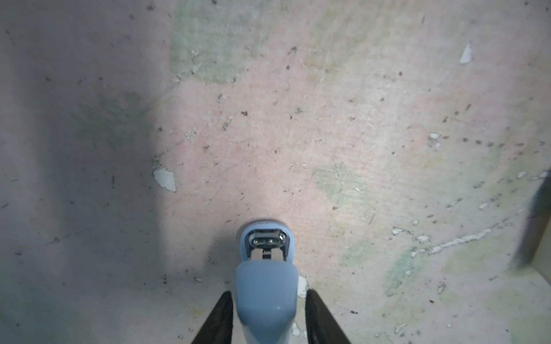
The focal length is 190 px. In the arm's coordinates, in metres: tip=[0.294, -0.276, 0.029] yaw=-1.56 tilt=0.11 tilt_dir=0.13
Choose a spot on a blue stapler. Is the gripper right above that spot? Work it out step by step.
Blue stapler: pixel (267, 298)
Going straight down, the gripper lands at: (266, 299)
Gap right in the image ~ 0.001 m
Gap up in the image ~ 0.014 m
Image right, in the arm's axes = (cos(yaw), sin(yaw)) = (cos(-1.56), sin(-1.56)) = (0.011, -1.000)
Image up, in the arm's axes = (-sin(yaw), cos(yaw)) = (1.000, 0.011)
Move = gap right * image right + gap up * image up = 0.001 * (0.011, -1.000) + 0.014 * (1.000, 0.011) = (0.014, -0.001) m
Goal = tip + move = (0.294, -0.276) + (0.014, -0.001) = (0.308, -0.277) m
Length of the move = sqrt(0.014**2 + (-0.001)**2) = 0.014 m
Lined up (within 0.02 m)? 0.014 < 0.02, so yes
